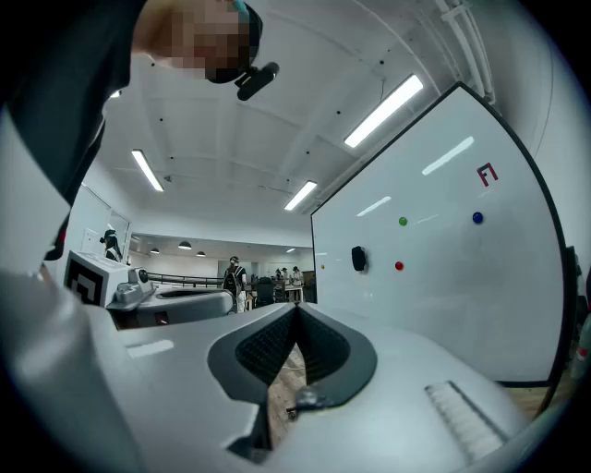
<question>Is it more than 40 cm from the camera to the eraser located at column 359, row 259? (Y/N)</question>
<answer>Y</answer>
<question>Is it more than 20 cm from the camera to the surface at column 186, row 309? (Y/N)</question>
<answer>N</answer>
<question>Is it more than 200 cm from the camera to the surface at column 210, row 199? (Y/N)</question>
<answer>Y</answer>
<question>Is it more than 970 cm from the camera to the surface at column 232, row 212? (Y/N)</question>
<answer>N</answer>
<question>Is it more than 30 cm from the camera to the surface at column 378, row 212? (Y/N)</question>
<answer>Y</answer>
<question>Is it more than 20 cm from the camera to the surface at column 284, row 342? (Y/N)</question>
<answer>N</answer>
